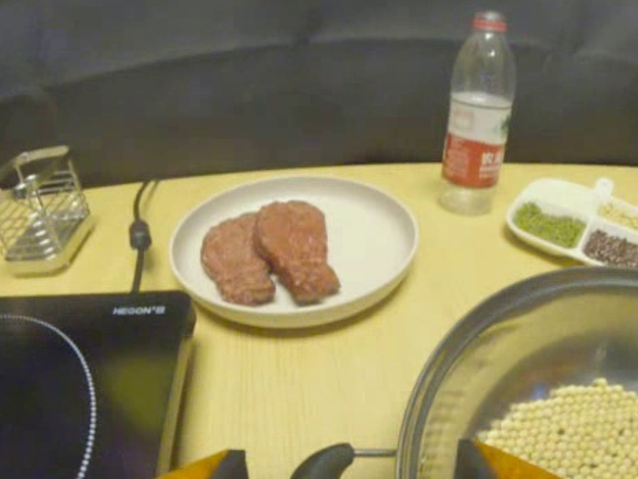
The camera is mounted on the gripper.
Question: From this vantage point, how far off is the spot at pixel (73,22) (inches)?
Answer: 16.0

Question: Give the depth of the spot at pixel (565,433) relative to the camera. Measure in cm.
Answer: 19.8

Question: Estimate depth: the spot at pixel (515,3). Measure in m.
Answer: 0.433

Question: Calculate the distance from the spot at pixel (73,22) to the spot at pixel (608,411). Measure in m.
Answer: 0.663

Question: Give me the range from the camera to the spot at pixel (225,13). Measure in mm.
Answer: 437

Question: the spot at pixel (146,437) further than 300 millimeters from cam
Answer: no

